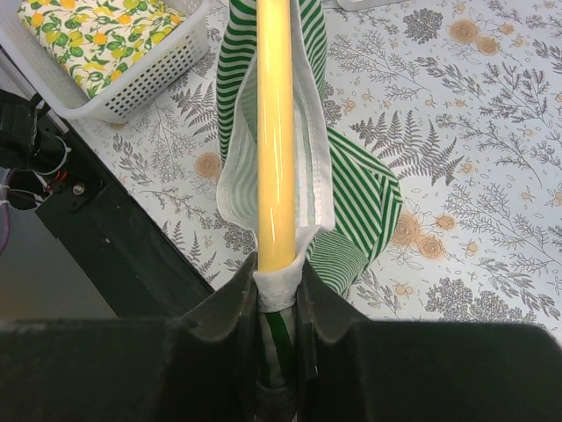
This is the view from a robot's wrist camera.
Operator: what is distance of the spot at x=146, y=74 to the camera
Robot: In camera coordinates, the spot at x=146, y=74 has a depth of 18.7 inches.
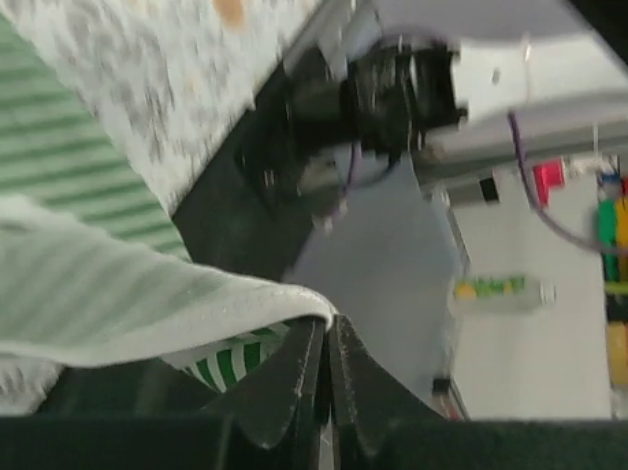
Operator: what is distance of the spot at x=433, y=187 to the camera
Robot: In camera coordinates, the spot at x=433, y=187 has a depth of 31.8 inches.
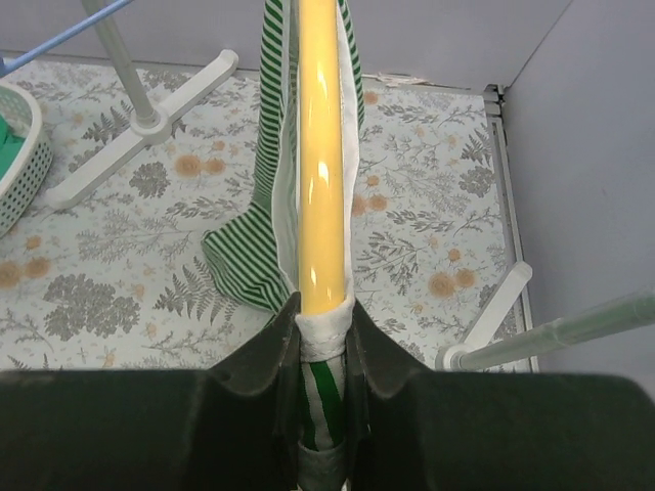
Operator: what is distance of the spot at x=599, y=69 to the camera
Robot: In camera coordinates, the spot at x=599, y=69 has a depth of 20.7 inches.
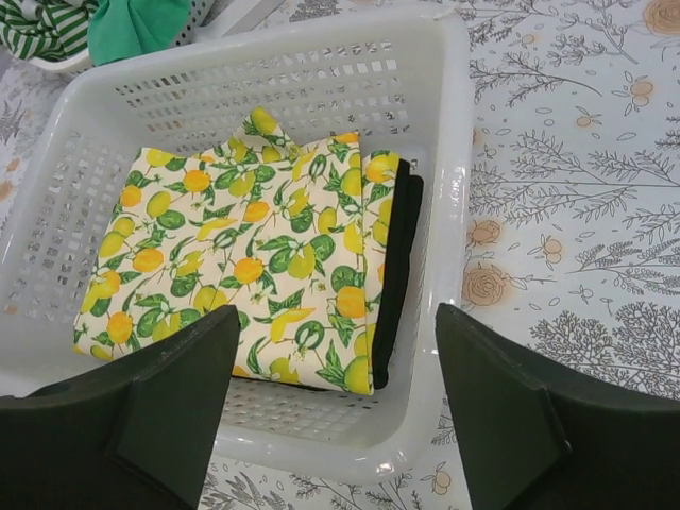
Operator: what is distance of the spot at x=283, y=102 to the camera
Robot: In camera coordinates, the spot at x=283, y=102 has a depth of 12.8 inches.
